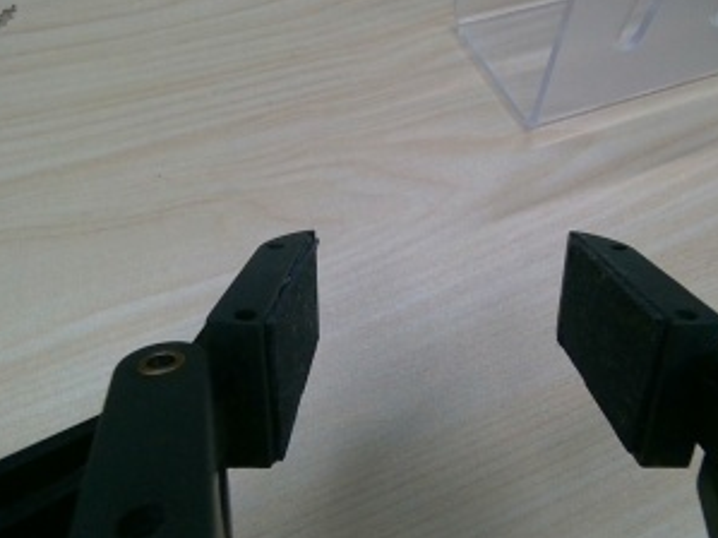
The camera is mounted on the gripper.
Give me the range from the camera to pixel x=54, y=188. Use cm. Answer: Pixel x=54, y=188 sits about 17.9 cm away.
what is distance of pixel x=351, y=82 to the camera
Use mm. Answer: The camera is 200 mm from pixel x=351, y=82.
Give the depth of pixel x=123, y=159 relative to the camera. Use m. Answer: It's about 0.185 m away.
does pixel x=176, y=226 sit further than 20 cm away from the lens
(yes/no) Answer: No.
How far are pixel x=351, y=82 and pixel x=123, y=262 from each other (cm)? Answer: It's about 10.4 cm.
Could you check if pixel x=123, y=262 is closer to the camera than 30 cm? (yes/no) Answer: Yes.
